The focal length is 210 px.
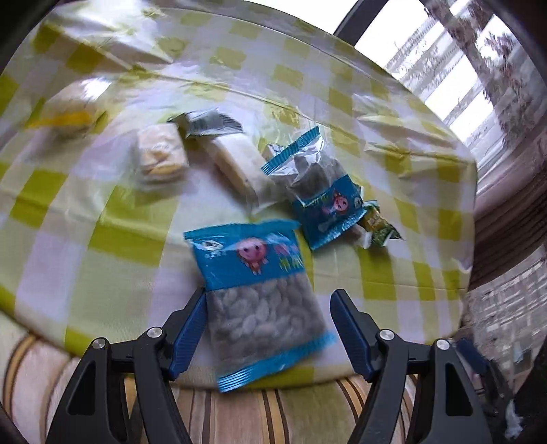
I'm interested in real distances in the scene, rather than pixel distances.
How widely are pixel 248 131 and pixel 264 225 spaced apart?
144 mm

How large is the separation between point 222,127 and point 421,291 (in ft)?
0.986

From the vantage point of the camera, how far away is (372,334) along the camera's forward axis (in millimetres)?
73

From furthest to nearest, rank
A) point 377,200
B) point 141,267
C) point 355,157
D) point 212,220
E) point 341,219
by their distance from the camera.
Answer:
point 355,157
point 377,200
point 341,219
point 212,220
point 141,267

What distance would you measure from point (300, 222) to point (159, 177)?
0.119 meters

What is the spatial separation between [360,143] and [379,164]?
0.048m

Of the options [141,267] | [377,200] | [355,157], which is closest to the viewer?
[141,267]

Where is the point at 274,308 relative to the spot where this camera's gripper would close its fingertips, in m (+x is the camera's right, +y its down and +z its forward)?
(0.003, 0.008, -0.013)

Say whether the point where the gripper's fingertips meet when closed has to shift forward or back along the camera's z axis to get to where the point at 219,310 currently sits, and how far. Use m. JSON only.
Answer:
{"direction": "back", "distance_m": 0.025}

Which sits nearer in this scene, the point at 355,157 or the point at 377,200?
the point at 377,200

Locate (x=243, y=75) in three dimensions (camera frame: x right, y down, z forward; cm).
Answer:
(-4.3, -25.9, 26.7)

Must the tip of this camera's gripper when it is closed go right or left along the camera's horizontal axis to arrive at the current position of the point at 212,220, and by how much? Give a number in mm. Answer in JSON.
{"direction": "left", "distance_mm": 42}

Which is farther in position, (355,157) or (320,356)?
(355,157)

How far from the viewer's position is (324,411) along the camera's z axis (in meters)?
0.103

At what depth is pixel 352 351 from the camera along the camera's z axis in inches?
3.07

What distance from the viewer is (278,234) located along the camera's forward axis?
0.439 ft

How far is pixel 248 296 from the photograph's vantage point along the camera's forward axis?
0.371 feet

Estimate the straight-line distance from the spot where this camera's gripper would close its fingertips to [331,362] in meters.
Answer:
0.077

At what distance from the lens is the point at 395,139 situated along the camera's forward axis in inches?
12.56

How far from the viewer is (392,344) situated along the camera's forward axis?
64mm

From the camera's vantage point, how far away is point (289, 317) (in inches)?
4.73

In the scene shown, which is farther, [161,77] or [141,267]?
[161,77]

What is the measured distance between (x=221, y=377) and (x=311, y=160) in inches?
6.89

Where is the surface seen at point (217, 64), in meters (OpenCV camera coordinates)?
(-0.086, -0.284, 0.255)

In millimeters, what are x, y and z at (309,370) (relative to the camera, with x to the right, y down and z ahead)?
(28, 96, 126)

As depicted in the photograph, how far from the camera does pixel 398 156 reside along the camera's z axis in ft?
1.029
